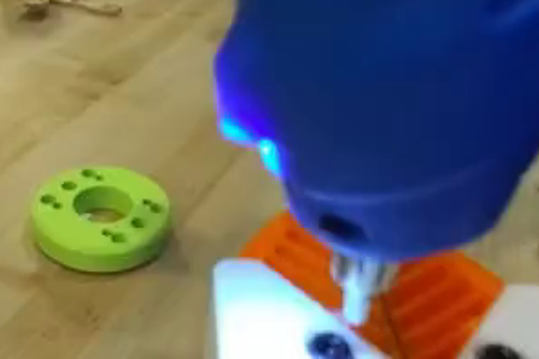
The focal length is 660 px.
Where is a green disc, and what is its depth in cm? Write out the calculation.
Position in the image: (101, 210)
Edges: (33, 220), (170, 220)
Size in pixels = 170 - 33 = 137 px
Physical size ≈ 8.3 cm
Depth = focal length · physical size / size in pixels = 660 · 8.3 / 137 = 40.0 cm
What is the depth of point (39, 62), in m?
0.61
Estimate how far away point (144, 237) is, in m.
0.40
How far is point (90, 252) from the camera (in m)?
0.39
